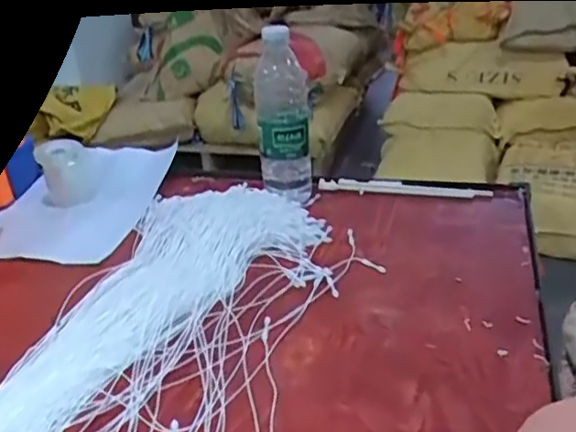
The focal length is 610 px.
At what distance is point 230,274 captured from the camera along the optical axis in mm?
637

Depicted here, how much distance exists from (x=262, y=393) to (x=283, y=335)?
0.073 m

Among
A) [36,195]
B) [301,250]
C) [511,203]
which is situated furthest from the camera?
[36,195]

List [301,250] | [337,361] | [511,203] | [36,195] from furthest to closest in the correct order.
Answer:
[36,195]
[511,203]
[301,250]
[337,361]

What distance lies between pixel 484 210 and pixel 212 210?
1.059ft

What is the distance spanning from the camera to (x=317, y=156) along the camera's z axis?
2.470 metres

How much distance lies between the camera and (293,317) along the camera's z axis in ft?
1.851

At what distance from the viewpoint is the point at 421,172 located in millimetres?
2861

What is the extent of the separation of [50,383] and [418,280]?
1.128 ft

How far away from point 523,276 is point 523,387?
149mm

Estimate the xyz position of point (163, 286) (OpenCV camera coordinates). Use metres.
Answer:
(-0.124, 0.070, 0.613)

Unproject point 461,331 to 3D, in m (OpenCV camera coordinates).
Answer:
(0.151, 0.101, 0.534)

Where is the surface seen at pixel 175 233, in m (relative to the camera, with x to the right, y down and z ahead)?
(-0.127, 0.020, 0.693)

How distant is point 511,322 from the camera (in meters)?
0.533

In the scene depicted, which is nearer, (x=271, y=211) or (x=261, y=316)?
(x=261, y=316)

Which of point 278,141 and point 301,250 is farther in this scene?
point 278,141

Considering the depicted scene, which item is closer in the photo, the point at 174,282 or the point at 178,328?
the point at 178,328

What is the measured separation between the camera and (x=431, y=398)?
0.465 m

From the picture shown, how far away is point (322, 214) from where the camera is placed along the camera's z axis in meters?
0.749

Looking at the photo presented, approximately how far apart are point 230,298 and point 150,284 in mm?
84

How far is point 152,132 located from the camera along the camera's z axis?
281.9 cm

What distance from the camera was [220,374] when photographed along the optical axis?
50.5cm

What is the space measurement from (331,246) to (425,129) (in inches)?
83.88
